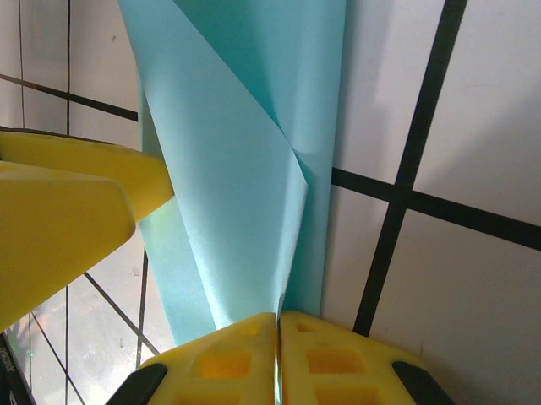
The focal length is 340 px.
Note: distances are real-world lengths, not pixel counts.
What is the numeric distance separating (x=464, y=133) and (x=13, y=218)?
87mm

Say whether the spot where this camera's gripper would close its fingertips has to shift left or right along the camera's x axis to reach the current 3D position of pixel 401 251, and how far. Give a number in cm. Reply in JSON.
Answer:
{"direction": "right", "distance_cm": 2.6}

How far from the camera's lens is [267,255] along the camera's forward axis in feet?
0.301

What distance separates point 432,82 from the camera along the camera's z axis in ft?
0.211

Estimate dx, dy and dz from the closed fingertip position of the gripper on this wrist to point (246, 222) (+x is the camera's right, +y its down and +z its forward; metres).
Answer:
(-0.009, -0.030, 0.001)

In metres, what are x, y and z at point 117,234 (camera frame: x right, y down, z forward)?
(-0.036, 0.007, 0.079)

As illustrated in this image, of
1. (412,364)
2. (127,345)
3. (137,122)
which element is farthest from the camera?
(127,345)

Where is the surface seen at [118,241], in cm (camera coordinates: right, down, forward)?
(-3.6, 0.8, 7.9)

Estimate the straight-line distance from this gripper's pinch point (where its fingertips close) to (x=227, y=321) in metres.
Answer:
0.020

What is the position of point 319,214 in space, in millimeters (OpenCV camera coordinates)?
(12, 2, 82)

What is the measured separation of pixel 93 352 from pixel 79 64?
0.556ft

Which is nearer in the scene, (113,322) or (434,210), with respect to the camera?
(434,210)

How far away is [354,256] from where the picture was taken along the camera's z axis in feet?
0.260

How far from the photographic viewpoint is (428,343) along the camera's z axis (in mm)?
69

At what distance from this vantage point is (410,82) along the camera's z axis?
6.7 cm

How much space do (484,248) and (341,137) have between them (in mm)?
37

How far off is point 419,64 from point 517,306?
4.9 cm

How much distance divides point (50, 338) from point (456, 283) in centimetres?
31.3

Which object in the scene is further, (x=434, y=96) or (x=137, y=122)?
(x=137, y=122)

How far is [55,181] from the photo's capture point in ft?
0.229

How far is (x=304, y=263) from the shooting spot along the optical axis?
0.282 ft

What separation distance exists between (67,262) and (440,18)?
0.090 metres

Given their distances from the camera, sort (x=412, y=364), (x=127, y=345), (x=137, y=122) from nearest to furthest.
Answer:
(x=412, y=364) → (x=137, y=122) → (x=127, y=345)

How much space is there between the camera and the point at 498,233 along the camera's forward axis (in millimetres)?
59

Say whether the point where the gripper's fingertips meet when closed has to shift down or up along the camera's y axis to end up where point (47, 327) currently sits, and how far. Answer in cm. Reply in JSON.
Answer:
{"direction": "down", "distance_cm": 6.6}

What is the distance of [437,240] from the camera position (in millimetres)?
66

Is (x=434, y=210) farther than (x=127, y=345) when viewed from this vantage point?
No
